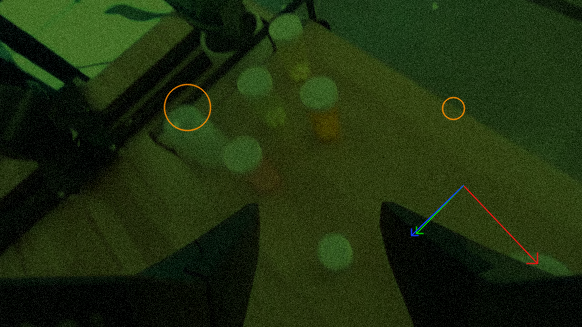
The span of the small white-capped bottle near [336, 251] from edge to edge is 1.9 centimetres.
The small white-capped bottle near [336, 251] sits 16.1 centimetres from the camera.
